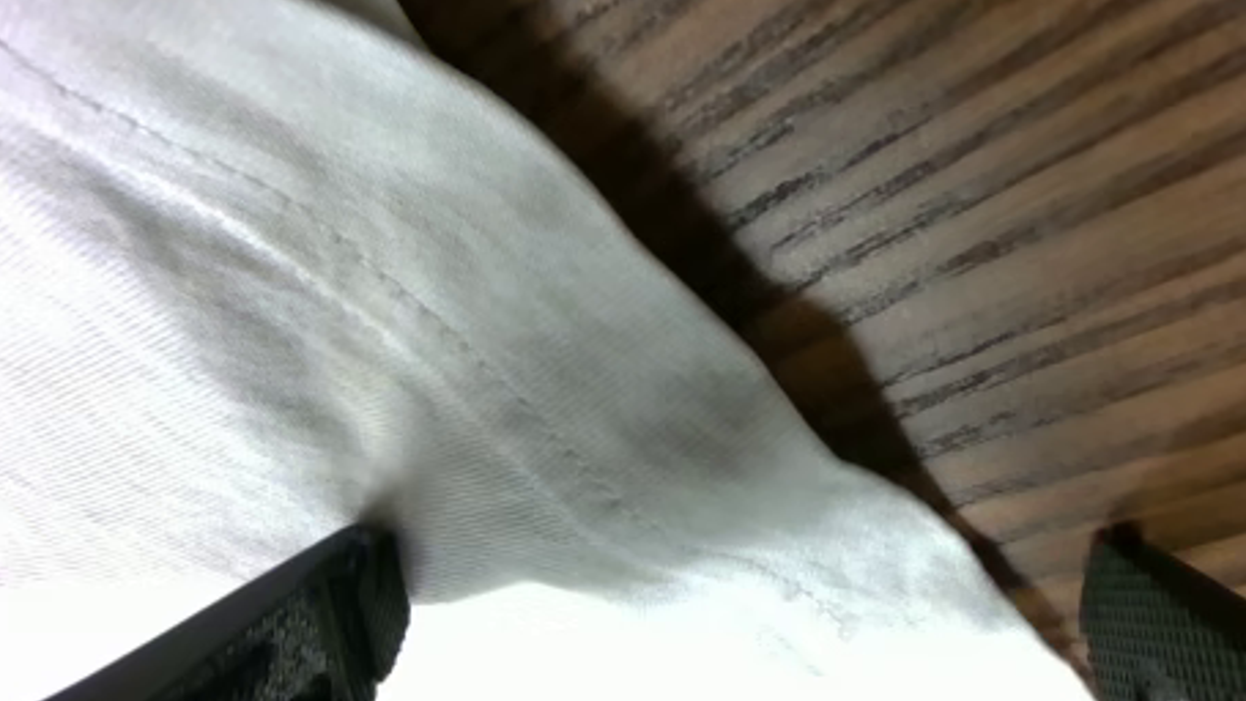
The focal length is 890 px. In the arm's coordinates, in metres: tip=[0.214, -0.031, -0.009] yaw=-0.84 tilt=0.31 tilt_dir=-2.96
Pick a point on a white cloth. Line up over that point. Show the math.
White cloth: pixel (275, 313)
Where the gripper would land: (743, 572)
Gap right in the image ≈ -0.041 m
Gap up in the image ≈ 0.034 m
Image right, in the arm's axes = (cos(yaw), sin(yaw)) = (cos(-0.84), sin(-0.84)) = (0.667, -0.745)
Image up, in the arm's axes = (-sin(yaw), cos(yaw)) = (0.745, 0.667)
Move = gap right × image right + gap up × image up = -0.041 × (0.667, -0.745) + 0.034 × (0.745, 0.667) = (-0.002, 0.053) m
New position = tip + move = (0.214, -0.031) + (-0.002, 0.053) = (0.212, 0.022) m
Length of the move = √((-0.002)² + 0.053²) = 0.053 m
Lined up already (within 0.02 m)? 0.053 ≥ 0.02, so no
